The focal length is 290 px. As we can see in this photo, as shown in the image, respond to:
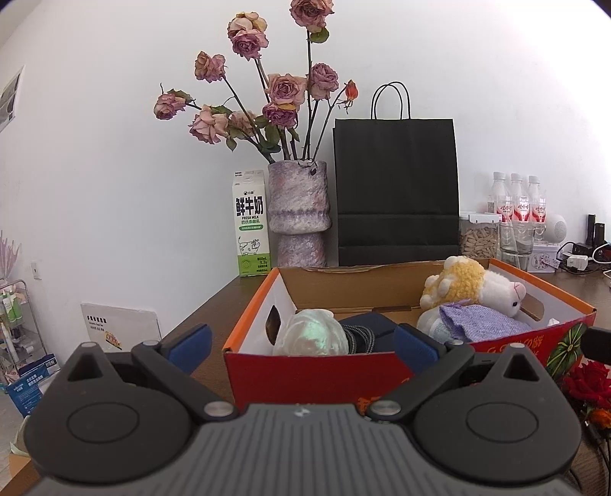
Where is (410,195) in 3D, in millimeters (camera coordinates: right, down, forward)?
(214, -119, 535)

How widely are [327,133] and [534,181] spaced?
1.839 ft

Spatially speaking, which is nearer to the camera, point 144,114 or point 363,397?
point 363,397

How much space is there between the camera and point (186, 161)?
0.702m

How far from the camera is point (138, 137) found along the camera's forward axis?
2.319ft

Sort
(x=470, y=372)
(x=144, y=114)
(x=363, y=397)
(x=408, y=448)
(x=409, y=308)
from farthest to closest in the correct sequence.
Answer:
1. (x=144, y=114)
2. (x=409, y=308)
3. (x=363, y=397)
4. (x=470, y=372)
5. (x=408, y=448)

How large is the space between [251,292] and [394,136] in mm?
420

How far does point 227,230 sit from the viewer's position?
0.723 m

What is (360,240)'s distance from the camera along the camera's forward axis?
0.565 m

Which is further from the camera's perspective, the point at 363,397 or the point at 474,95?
the point at 474,95

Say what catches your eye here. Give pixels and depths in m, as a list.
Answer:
- red cardboard box [316,372]: 0.170 m
- pale crumpled bag [311,337]: 0.210 m
- plush sheep [474,287]: 0.272 m
- lilac cloth [481,324]: 0.217 m

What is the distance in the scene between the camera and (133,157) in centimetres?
72.2

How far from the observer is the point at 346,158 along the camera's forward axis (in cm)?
54.5

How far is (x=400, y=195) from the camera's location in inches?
21.24

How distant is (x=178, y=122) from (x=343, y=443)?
834 mm

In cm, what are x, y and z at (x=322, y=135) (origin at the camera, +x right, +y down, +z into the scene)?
(4.5, -27.9, 62.2)

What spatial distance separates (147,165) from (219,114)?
0.399 metres

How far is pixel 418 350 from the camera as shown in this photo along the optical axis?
0.107m
